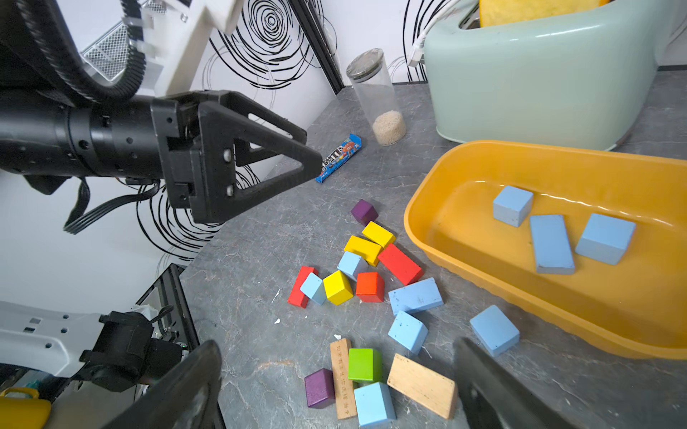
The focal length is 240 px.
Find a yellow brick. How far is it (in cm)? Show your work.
Pixel: (337, 286)
Edge pixels: (330, 275), (344, 301)
Apparent span = √((344 - 330)² + (301 - 275)²) = 30 px
Physical span ≈ 4.1 cm
Depth = focal length · physical span / apparent span = 240 · 4.1 / 30 = 32.8 cm
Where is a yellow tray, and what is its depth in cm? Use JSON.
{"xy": [621, 306], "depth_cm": 21.5}
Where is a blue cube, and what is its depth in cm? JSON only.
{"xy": [497, 333], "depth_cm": 22.6}
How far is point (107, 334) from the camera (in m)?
0.35
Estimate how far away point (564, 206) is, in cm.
27.9
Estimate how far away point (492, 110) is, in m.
0.31
